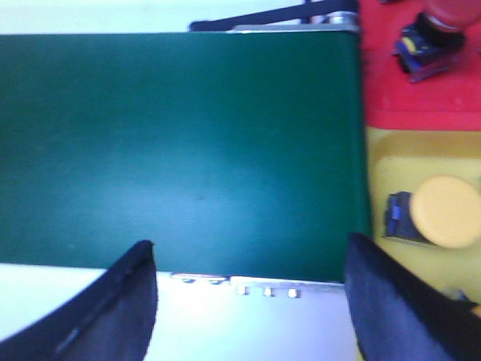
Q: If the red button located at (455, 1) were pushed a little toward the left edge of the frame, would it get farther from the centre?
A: no
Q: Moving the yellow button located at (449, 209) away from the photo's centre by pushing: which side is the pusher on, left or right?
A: left
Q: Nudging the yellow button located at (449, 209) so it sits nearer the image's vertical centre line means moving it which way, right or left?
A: left
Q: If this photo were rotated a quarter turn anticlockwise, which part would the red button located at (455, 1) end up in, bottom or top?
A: top
